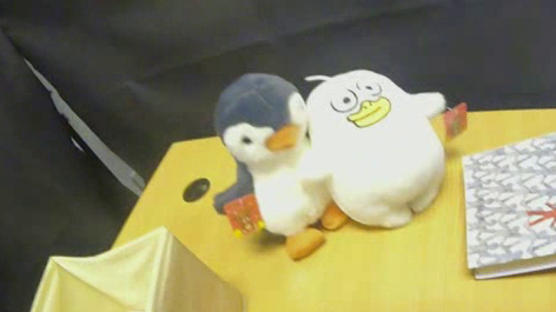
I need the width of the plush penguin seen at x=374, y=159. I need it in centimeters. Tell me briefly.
That'd be about 14.4 cm.
